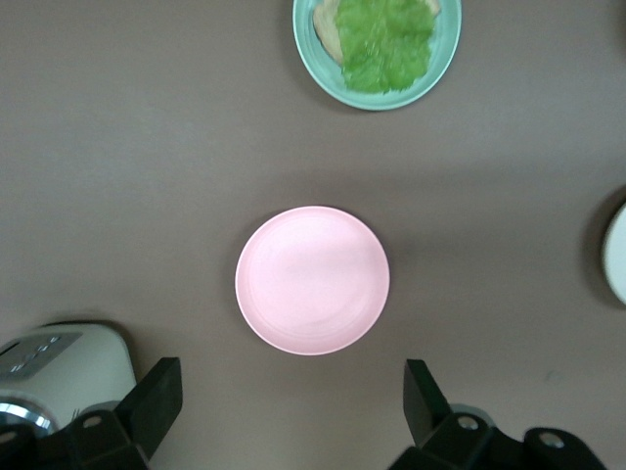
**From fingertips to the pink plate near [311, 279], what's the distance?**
It measures 34.7 cm.

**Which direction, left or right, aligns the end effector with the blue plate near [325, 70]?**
Easy: right.

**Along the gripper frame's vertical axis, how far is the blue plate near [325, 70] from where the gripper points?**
Go 23.9 cm up.

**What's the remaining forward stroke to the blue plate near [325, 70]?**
31.6 cm in the pointing direction.

